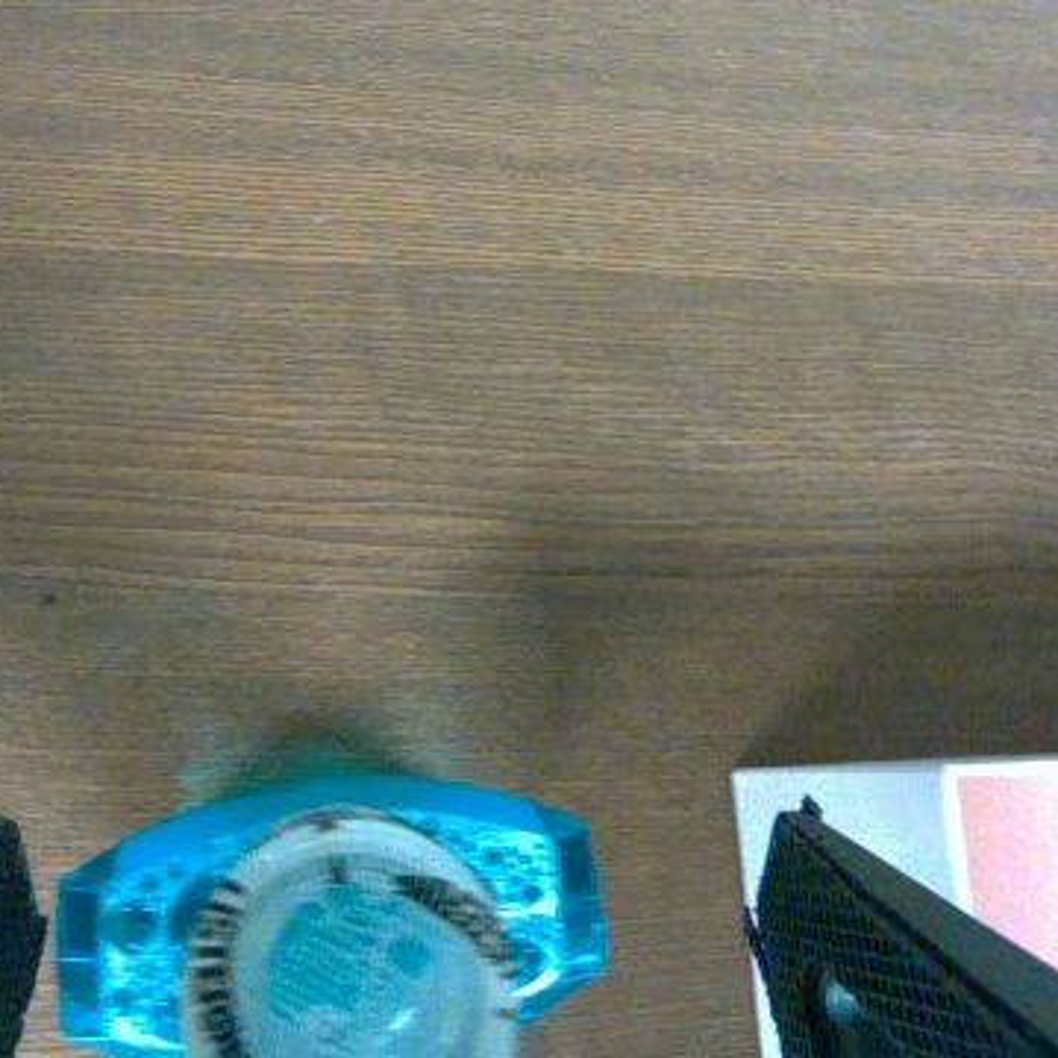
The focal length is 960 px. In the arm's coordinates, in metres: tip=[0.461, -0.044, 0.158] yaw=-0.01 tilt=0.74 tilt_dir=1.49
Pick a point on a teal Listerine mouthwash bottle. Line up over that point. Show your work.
Teal Listerine mouthwash bottle: at (354, 915)
Going straight down, the gripper lands at: (395, 868)
Offset right in the picture ≈ -0.004 m
Offset up in the picture ≈ -0.003 m
Picture right, in the arm's axes = (cos(yaw), sin(yaw)) = (cos(-0.01), sin(-0.01)) = (1.000, -0.010)
Picture up, in the arm's axes = (-sin(yaw), cos(yaw)) = (0.010, 1.000)
Move = offset right * picture right + offset up * picture up = -0.004 * (1.000, -0.010) + (-0.003) * (0.010, 1.000) = (-0.004, -0.003) m
Goal = tip + move = (0.461, -0.044) + (-0.004, -0.003) = (0.457, -0.047) m
Distance to move = sqrt((-0.004)^2 + (-0.003)^2) = 0.005 m
Lined up to begin with (within 0.02 m)? 0.005 < 0.02, so yes
